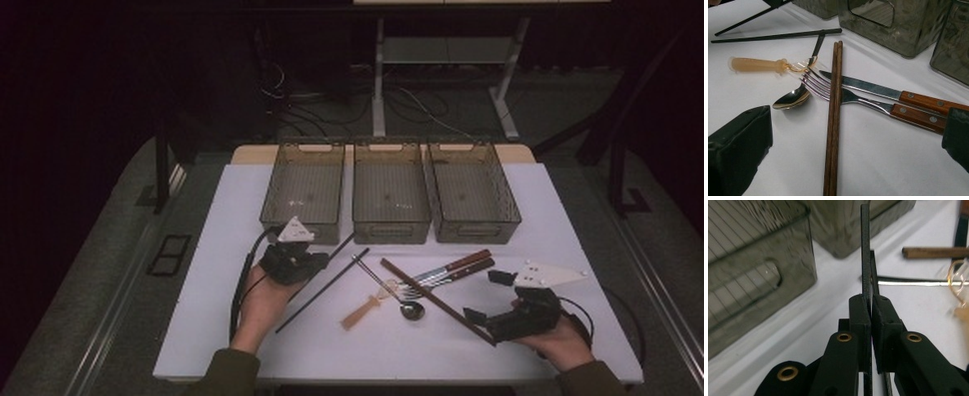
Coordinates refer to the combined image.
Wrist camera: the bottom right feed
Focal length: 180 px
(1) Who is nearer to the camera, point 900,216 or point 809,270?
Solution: Point 809,270 is in front.
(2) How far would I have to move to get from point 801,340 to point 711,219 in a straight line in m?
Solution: 0.188 meters
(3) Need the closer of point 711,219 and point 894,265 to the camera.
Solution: Point 894,265 is the nearer one.
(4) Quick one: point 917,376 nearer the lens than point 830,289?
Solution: yes
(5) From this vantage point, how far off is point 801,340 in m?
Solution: Around 0.150 meters.
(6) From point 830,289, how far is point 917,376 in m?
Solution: About 0.128 meters apart.
